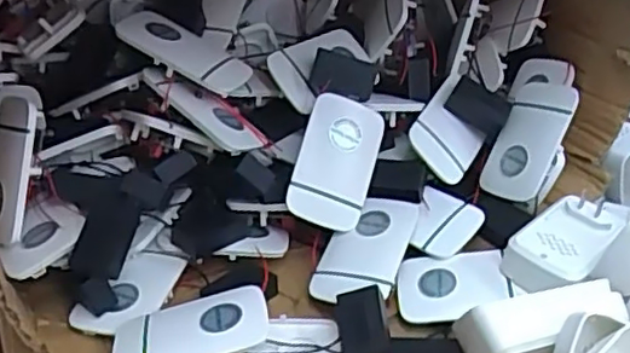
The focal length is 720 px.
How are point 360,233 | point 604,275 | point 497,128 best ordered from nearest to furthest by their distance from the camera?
point 604,275 < point 360,233 < point 497,128

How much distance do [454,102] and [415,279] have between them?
15.5cm

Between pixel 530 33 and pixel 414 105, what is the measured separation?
12.7 centimetres

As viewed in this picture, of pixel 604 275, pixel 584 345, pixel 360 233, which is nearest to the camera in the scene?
pixel 584 345

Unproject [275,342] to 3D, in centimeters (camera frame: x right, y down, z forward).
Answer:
(-2.6, 10.8, 47.2)

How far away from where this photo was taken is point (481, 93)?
588 millimetres

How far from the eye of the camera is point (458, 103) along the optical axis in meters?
0.583

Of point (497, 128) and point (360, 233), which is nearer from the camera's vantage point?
point (360, 233)

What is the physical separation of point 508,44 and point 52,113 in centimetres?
37.7

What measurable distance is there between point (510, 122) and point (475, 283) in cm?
14.8

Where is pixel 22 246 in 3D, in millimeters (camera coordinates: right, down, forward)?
(-190, 45, 476)

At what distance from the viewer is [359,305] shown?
1.534 ft

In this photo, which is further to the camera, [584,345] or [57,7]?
[57,7]

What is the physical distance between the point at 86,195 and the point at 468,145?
297 mm

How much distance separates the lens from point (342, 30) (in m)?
0.602

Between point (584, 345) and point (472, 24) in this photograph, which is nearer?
point (584, 345)

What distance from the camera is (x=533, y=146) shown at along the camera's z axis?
550 mm

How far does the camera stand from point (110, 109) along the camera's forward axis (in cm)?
55.5

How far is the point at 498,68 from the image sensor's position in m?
0.620

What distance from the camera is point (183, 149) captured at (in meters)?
0.524

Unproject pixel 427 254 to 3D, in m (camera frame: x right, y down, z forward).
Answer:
(0.082, 0.057, 0.525)

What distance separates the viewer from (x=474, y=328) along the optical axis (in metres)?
0.433

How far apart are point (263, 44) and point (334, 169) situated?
155 millimetres
